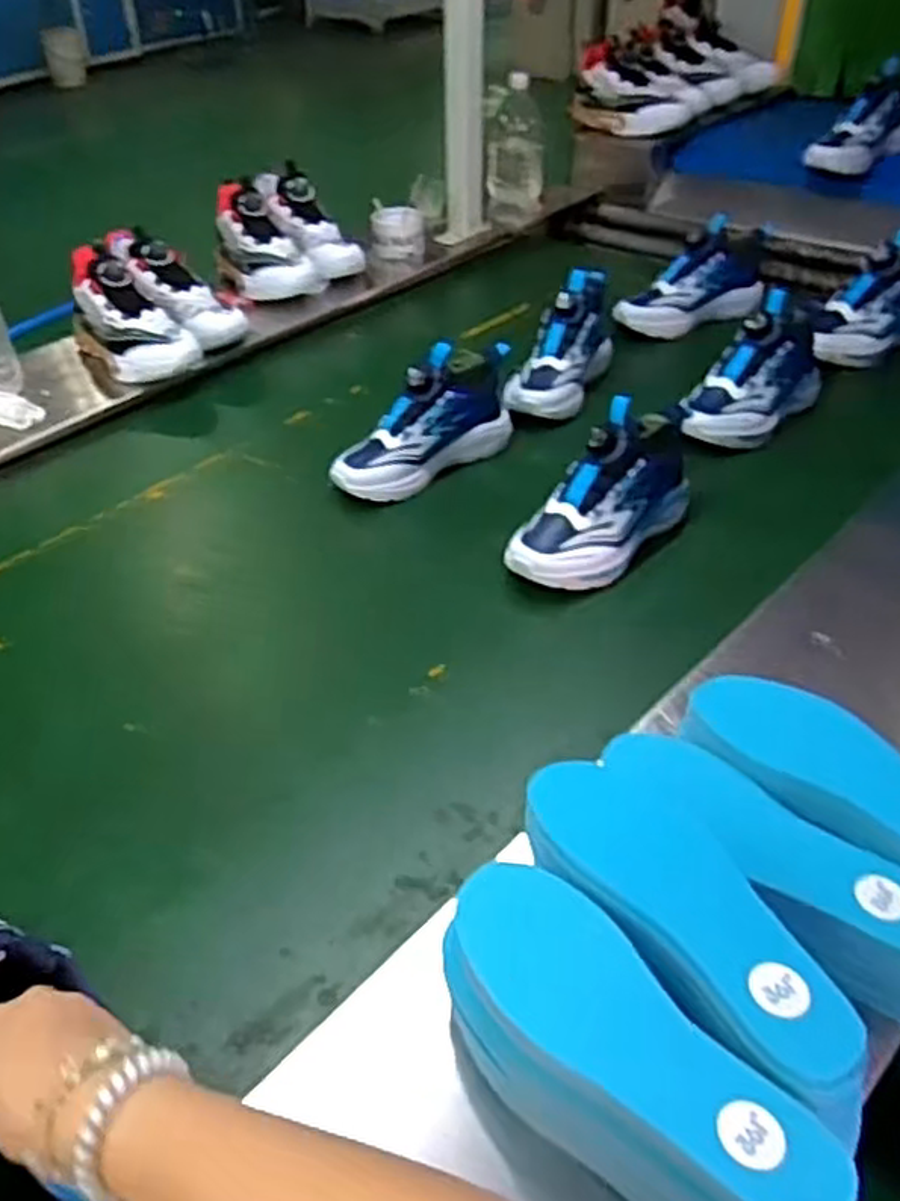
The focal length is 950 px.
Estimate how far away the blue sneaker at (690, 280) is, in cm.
128.1
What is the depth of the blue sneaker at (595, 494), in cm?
89.9
